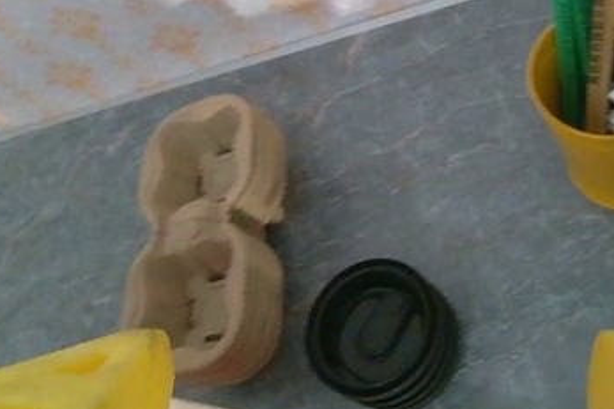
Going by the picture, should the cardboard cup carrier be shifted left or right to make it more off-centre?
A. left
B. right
A

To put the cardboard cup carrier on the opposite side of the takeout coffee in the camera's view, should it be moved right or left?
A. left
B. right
B

